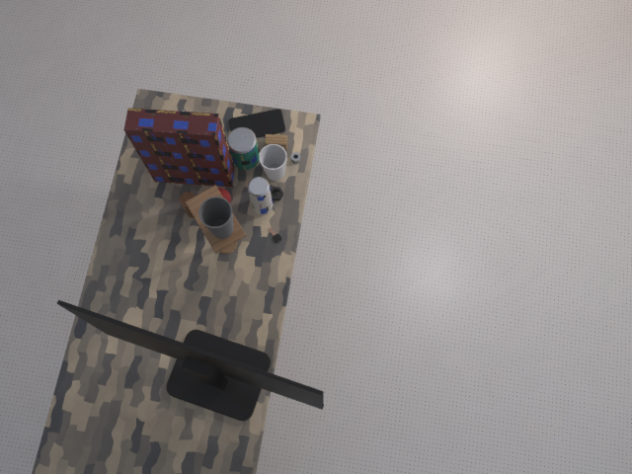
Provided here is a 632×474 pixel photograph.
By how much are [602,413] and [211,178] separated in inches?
57.63

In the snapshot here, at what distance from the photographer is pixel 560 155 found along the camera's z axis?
8.320 feet

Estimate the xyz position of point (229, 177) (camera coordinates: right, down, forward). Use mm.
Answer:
(-221, -153, 1786)

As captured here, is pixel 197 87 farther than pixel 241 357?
Yes

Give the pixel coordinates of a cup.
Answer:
(216, 216)

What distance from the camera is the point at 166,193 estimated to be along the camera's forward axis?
6.047 ft

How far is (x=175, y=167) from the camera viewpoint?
5.734ft

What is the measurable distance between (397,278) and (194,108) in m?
0.924

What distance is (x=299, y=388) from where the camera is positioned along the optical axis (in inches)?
50.71

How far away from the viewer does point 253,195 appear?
169.7 centimetres

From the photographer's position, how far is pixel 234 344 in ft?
5.595

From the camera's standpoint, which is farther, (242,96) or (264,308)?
(242,96)

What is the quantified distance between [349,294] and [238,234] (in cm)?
85.7

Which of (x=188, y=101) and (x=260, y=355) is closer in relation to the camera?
(x=260, y=355)

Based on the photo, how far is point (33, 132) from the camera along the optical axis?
258.9 cm

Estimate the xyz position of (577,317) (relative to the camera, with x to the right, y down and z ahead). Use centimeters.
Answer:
(87.8, 27.1, 234.9)

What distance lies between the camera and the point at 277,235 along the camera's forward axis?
179.9cm

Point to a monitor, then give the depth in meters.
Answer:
(209, 366), 1.421 meters

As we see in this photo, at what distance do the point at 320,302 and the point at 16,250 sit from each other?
3.548ft
